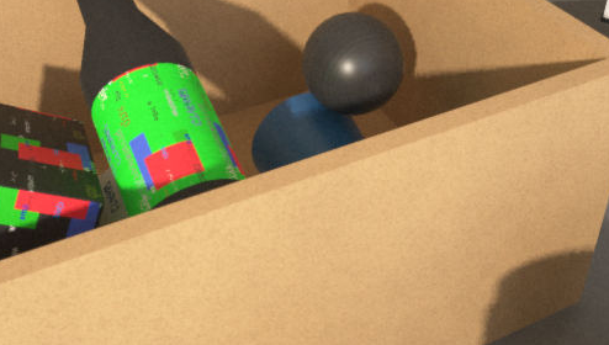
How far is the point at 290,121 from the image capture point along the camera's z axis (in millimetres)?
461

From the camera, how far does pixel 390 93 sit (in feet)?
1.449

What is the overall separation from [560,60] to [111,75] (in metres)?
0.229

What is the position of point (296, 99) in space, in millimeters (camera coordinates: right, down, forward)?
(-5, -49, 471)

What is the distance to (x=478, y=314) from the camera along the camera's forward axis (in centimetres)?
38.3

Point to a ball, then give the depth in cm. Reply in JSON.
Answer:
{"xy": [353, 63], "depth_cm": 42.3}

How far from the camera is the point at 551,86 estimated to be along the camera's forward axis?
12.02 inches

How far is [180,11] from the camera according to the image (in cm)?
52.4

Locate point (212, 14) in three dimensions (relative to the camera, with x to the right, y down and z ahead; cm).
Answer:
(-6.9, -12.0, 53.6)

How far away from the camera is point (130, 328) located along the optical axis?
0.909 feet

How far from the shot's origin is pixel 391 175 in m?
0.288

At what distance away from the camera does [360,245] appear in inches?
12.06
